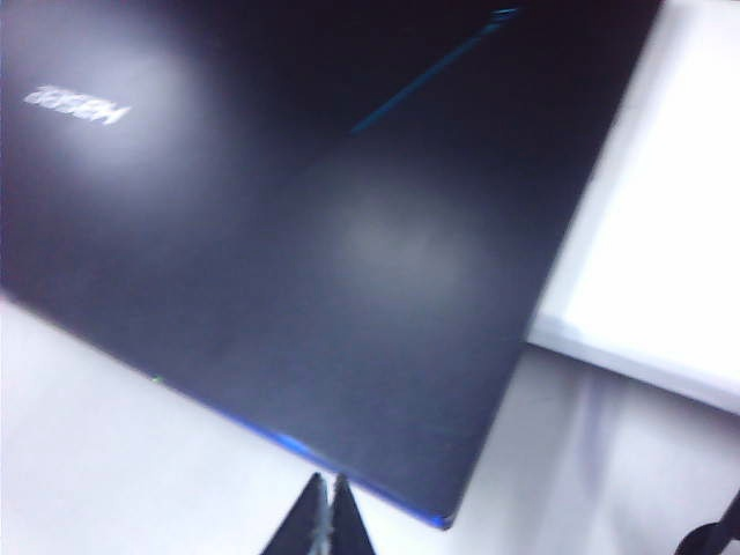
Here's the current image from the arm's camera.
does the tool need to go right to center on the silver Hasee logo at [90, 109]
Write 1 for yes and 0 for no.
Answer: 0
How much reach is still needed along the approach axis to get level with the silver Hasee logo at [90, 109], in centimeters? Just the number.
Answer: 13.4
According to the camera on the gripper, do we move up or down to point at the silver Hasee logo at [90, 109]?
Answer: up
